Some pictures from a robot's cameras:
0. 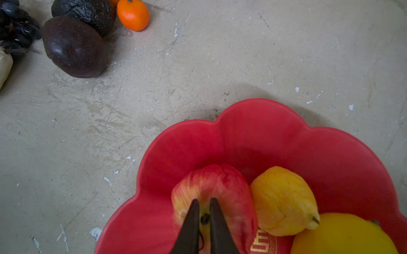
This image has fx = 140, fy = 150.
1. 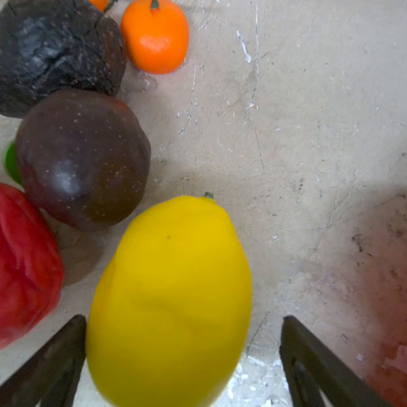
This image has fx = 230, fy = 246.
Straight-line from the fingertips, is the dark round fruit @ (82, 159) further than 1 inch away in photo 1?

Yes

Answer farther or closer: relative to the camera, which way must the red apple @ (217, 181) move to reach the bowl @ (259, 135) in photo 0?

farther

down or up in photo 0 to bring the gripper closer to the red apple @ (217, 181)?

up

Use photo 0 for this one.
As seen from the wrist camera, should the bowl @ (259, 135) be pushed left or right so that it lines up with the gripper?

left

